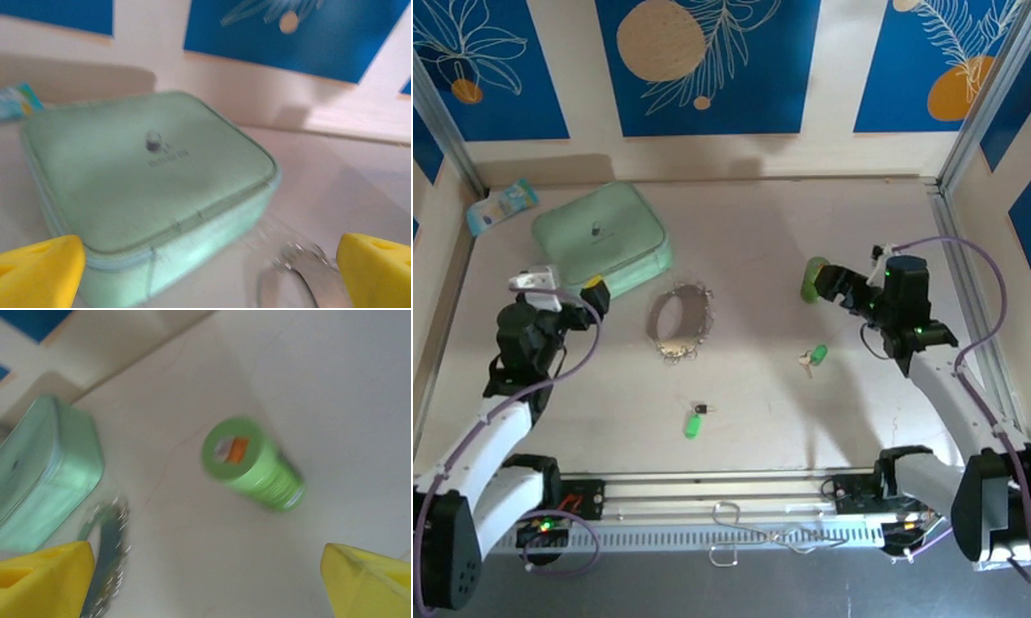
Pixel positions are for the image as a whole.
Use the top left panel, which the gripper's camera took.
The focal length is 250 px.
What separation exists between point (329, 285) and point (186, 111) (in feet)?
0.962

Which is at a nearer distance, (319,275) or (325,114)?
(319,275)

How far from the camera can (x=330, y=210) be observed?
413mm

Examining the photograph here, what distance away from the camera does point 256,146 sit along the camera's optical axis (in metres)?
0.341

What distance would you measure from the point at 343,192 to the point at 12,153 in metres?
0.536

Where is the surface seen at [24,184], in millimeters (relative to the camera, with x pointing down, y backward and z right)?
(38, -315, -229)

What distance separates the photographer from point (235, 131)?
359 millimetres

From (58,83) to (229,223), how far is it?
1.394ft

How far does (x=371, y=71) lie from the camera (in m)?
0.565

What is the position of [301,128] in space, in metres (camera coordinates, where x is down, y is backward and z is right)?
(-0.064, -0.639, 0.244)

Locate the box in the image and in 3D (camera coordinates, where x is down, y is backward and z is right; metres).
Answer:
(147, 173), at (0.020, -0.259, -0.059)

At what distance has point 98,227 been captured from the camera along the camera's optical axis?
196 mm

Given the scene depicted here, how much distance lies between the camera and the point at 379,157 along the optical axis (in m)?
0.604

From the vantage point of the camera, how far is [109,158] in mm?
260

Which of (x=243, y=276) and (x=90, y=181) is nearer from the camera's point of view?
(x=90, y=181)

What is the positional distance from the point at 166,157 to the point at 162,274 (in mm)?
122

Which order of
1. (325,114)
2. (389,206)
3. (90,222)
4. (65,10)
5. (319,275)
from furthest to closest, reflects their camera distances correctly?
(325,114)
(389,206)
(65,10)
(319,275)
(90,222)

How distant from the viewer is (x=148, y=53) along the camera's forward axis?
1.538 feet
